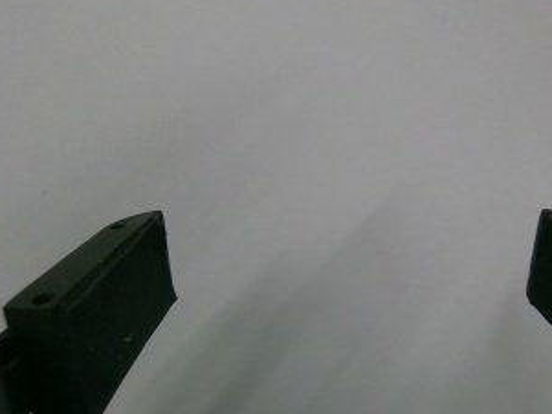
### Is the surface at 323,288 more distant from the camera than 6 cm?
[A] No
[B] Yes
[B]

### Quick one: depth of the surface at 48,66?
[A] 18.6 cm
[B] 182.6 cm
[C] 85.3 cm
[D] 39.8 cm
[A]

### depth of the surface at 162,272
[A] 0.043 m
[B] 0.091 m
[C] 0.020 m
[B]

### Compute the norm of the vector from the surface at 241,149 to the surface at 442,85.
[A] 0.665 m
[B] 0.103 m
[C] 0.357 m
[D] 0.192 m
[B]

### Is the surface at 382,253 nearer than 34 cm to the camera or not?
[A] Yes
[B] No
[A]

